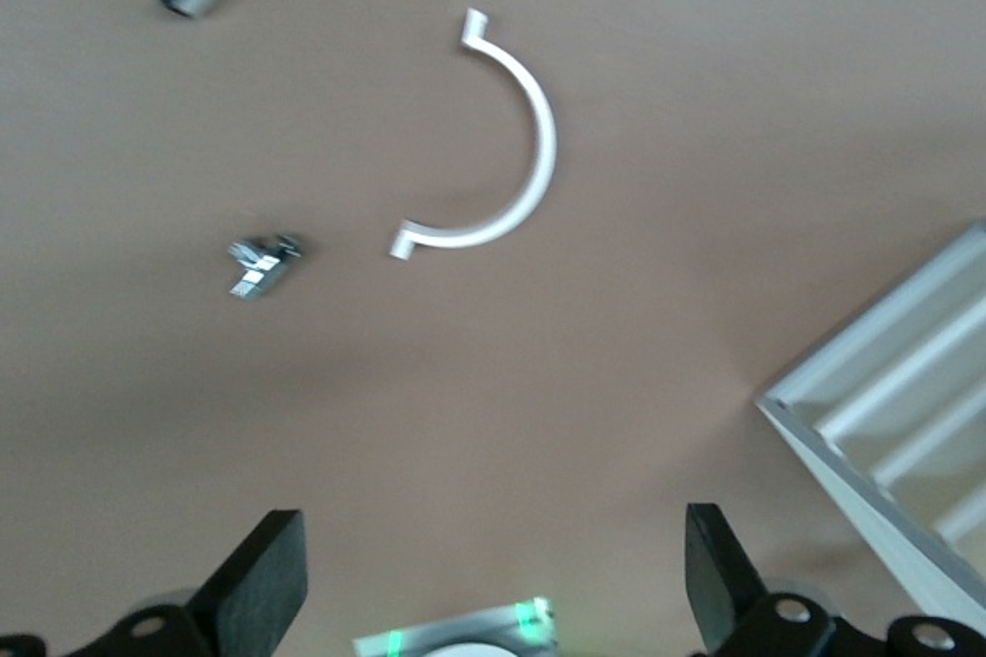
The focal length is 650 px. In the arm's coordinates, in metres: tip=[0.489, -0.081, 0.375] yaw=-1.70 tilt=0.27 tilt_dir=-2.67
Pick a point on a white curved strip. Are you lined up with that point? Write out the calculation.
White curved strip: pixel (412, 235)
Going straight down, the gripper lands at: (453, 215)
Error right in the picture ≈ -0.032 m
Error up in the picture ≈ -0.010 m
Picture right, in the arm's axes = (cos(yaw), sin(yaw)) = (cos(-1.70), sin(-1.70)) = (-0.129, -0.992)
Picture up, in the arm's axes = (-sin(yaw), cos(yaw)) = (0.992, -0.129)
Move = error right · picture right + error up · picture up = -0.032 · (-0.129, -0.992) + (-0.010) · (0.992, -0.129) = (-0.006, 0.033) m
Target = tip + move = (0.489, -0.081) + (-0.006, 0.033) = (0.483, -0.048) m
Length of the move = √((-0.006)² + 0.033²) = 0.034 m
Lined up (within 0.02 m)? 0.034 ≥ 0.02, so no
